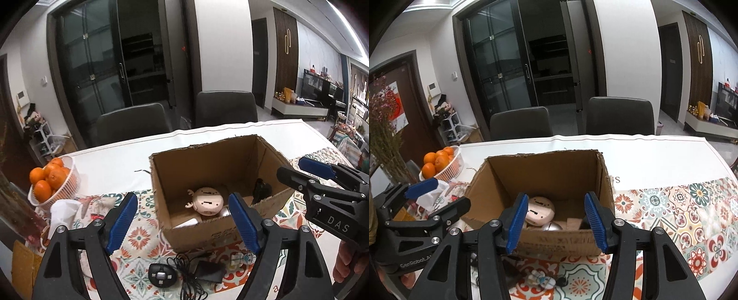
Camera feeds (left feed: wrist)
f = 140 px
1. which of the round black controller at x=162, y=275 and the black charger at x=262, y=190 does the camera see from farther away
black charger
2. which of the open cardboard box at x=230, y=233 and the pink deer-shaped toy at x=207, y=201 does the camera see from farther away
pink deer-shaped toy
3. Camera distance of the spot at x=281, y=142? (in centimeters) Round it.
50
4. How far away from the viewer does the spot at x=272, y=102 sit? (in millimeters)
2228
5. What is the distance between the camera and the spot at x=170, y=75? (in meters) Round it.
1.36
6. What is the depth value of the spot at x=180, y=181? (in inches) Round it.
12
